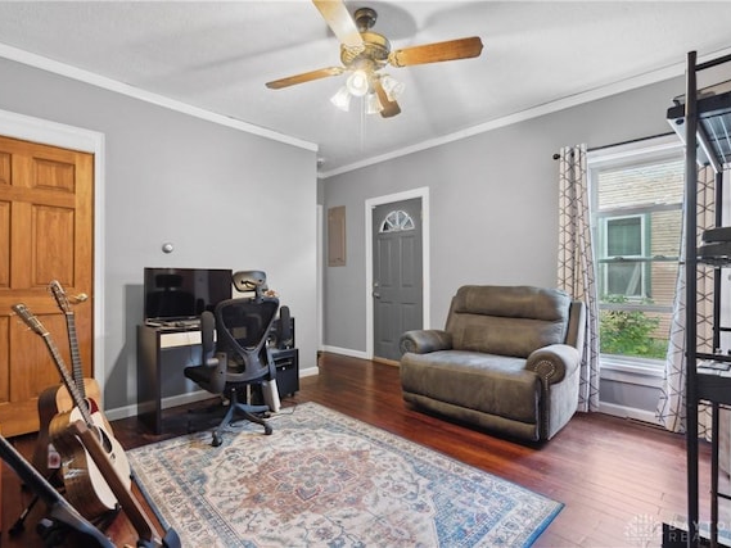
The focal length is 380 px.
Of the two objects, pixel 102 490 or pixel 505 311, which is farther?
pixel 505 311

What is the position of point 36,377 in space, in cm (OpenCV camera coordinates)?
(-235, 74, 264)

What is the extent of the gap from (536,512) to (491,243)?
2.65 metres

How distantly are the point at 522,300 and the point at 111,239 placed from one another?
3.44 metres

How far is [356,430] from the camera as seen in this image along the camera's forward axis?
8.95ft

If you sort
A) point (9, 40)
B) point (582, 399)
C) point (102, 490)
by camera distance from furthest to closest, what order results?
point (582, 399)
point (9, 40)
point (102, 490)

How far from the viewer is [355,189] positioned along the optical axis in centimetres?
532

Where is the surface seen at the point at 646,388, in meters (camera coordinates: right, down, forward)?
(2.19, 0.89, 3.02)

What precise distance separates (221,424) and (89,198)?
202cm

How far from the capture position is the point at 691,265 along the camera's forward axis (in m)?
0.97

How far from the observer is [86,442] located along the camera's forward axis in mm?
1302

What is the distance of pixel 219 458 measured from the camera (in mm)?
2297

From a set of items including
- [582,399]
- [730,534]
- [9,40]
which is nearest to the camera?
[730,534]

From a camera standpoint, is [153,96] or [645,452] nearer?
[645,452]

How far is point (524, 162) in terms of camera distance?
371cm

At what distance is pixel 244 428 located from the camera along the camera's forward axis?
2780 millimetres

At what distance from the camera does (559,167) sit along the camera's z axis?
343cm

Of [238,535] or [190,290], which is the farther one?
[190,290]

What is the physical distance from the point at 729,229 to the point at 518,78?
267 cm

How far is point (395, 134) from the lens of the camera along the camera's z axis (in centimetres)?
423

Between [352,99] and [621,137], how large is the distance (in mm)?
2276

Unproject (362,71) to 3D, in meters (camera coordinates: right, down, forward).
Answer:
(-0.02, -1.20, 2.24)

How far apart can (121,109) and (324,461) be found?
3.13 meters
